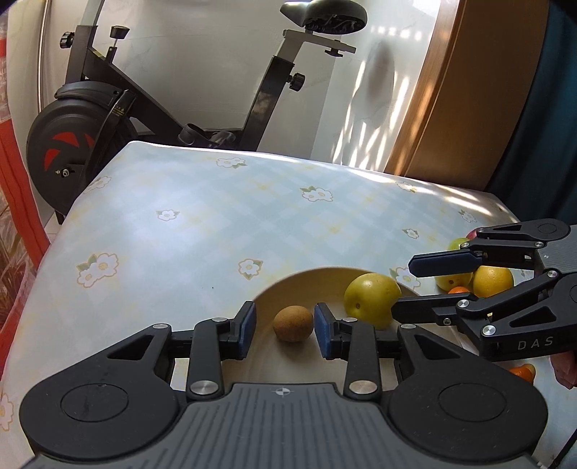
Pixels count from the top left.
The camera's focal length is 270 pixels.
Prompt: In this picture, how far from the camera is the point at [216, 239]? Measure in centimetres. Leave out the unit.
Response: 26.0

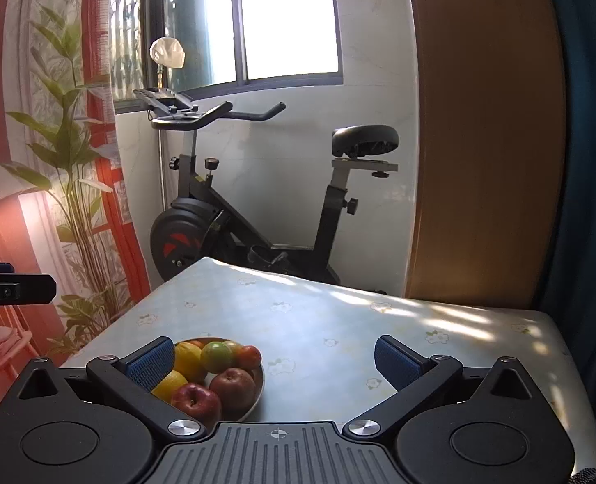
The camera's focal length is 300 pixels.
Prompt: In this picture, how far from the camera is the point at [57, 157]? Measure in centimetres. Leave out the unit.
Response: 62.9

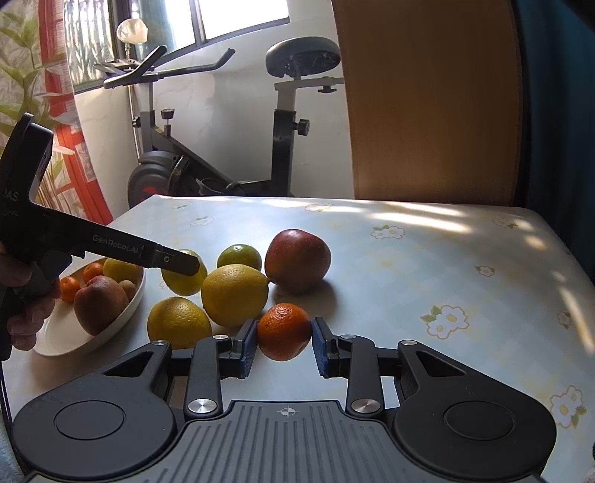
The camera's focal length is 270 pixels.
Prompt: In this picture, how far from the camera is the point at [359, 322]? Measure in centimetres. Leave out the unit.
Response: 23.5

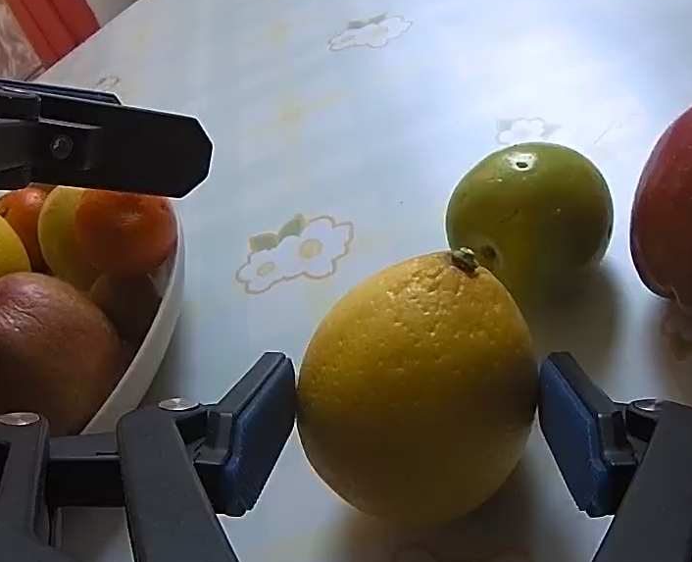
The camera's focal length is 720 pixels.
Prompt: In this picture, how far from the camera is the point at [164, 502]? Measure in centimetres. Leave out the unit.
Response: 7.8

